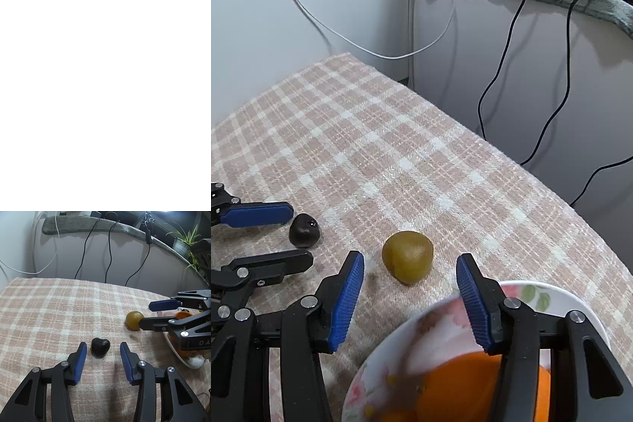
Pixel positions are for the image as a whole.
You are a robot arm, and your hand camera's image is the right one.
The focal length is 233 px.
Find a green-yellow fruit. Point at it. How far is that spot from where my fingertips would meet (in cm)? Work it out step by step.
Where the fingertips would meet: at (410, 263), depth: about 12.9 cm
Green-yellow fruit: at (407, 257), depth: about 13.6 cm
Ahead = object depth - fingertip depth = 13.6 - 12.9 = 0.7 cm
Right of the fingertips: about -0.1 cm
Down from the fingertips: about -0.2 cm
Distance = sqrt(ahead^2 + right^2 + down^2) = sqrt(0.7^2 + (-0.1)^2 + (-0.2)^2) = 0.7 cm
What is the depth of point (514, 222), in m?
0.17
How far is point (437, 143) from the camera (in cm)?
21.3
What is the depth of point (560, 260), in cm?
15.6
